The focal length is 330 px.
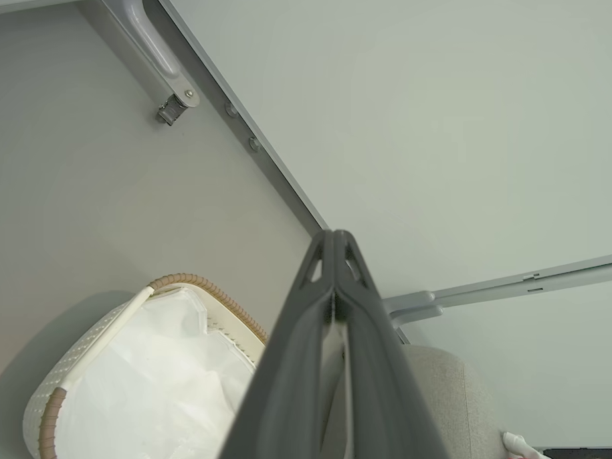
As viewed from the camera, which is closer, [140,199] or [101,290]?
[101,290]

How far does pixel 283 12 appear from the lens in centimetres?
56.0

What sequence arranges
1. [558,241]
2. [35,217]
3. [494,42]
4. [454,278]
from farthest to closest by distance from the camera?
1. [454,278]
2. [558,241]
3. [494,42]
4. [35,217]

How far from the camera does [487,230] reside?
72.1 cm

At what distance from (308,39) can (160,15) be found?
1.044 ft

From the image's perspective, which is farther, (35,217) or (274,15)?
(274,15)

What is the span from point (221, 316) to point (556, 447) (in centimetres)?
159.6

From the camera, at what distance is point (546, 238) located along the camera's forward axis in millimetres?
691

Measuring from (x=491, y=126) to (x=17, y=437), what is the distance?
811 millimetres

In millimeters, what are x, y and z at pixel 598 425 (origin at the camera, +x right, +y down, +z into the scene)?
(1049, 707, 1082)

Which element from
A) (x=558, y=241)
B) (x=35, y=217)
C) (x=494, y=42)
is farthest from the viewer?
(x=558, y=241)

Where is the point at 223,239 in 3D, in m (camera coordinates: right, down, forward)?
(-0.164, 0.020, 0.663)

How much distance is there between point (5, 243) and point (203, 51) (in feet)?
1.562

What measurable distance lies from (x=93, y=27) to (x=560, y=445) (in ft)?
6.524

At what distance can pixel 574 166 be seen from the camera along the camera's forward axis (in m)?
0.579

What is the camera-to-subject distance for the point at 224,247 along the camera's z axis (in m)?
0.660

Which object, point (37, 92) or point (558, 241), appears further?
point (558, 241)

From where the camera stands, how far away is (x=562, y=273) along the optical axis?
0.745m

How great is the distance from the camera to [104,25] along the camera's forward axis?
0.574 meters

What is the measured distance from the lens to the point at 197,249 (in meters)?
0.607

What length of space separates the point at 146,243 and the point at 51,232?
12.7 cm

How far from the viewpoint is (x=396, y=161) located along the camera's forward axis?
677 mm

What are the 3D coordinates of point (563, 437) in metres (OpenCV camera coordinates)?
(1.003, 0.814, 1.191)
